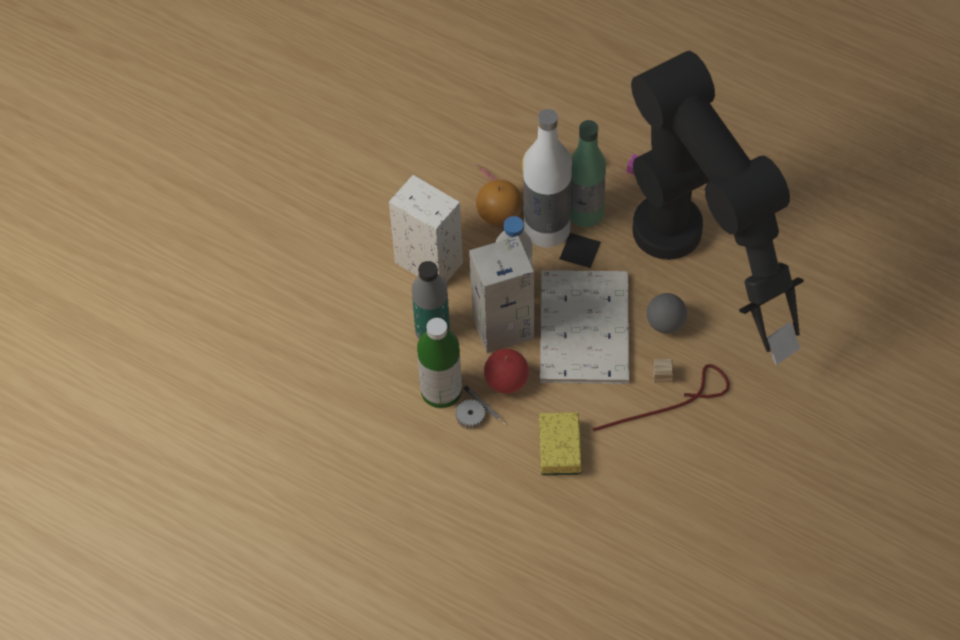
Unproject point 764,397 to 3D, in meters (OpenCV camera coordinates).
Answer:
(0.443, 0.121, 3.383)

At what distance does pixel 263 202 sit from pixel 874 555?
1152 millimetres

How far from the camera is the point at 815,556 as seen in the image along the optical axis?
3.24 m

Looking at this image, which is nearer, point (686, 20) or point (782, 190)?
point (782, 190)

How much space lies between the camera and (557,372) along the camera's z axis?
340.0cm

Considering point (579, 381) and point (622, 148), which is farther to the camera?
point (622, 148)

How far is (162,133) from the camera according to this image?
3.68 metres

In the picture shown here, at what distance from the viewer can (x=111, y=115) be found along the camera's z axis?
3.70m

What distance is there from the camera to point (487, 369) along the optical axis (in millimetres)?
3361

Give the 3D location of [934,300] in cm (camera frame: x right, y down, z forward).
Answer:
(72.6, -3.1, 347.0)

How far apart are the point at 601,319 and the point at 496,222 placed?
0.794 ft

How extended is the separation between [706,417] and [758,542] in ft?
0.74

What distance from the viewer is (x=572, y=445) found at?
330.9cm

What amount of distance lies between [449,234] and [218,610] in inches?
27.08

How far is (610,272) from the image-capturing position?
3.50 m

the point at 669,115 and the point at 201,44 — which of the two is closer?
the point at 669,115

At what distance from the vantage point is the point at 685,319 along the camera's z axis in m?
3.42

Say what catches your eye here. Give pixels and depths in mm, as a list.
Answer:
- sponge (560, 443): 3311 mm
- bottle (588, 178): 3443 mm
